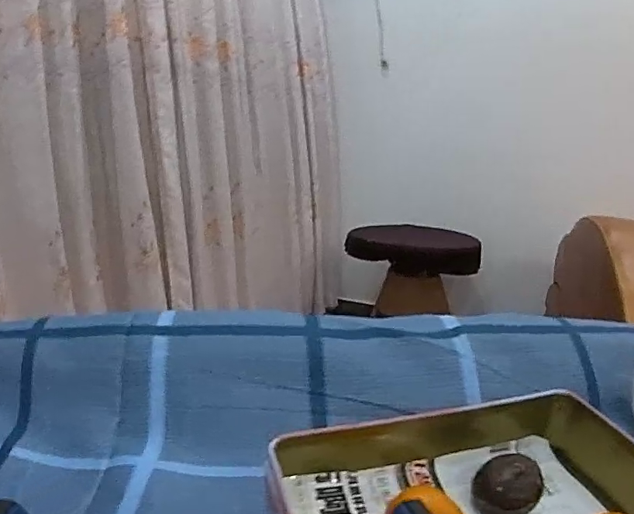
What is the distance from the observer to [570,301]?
1.59 m

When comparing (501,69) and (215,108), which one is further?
(501,69)

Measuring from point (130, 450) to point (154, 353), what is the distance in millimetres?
70

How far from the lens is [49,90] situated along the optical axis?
109.5cm

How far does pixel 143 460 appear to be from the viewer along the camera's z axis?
251 millimetres

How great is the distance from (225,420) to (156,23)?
146.3 cm

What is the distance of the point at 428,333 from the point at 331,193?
2.25 m

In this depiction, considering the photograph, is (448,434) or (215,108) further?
(215,108)

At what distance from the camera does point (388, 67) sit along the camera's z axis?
2.44 meters

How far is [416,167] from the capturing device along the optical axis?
252.1 centimetres

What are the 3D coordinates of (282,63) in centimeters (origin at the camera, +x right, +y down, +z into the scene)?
(-11.5, -92.5, 213.1)

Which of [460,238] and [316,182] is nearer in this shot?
[460,238]

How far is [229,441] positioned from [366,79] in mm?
2512

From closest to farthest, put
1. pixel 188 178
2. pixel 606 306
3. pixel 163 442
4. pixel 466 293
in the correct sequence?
pixel 163 442 < pixel 606 306 < pixel 188 178 < pixel 466 293

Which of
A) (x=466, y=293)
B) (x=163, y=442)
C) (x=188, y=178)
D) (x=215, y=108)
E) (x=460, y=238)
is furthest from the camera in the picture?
(x=466, y=293)

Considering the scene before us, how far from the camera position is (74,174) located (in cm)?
117.8

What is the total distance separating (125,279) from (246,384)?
117.2 cm

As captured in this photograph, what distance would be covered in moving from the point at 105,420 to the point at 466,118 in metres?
2.44

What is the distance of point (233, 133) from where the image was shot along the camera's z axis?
1.84 m

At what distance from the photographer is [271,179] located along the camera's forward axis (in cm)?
213.7

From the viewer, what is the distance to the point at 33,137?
104.5 cm

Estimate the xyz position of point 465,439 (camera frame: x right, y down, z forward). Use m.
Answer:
(0.092, 0.101, 0.258)

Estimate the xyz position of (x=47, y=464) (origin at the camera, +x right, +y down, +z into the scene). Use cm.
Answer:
(-16.8, 12.6, 24.2)
